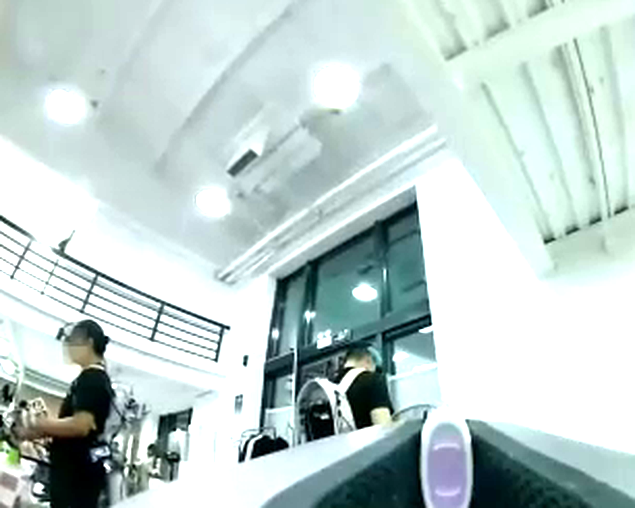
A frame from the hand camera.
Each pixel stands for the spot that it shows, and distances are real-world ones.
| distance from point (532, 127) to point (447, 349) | 7 ft |
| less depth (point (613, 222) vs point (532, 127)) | point (532, 127) |
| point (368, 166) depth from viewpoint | 16 ft |
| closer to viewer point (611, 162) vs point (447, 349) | point (611, 162) |
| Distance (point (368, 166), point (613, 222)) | 12 ft |
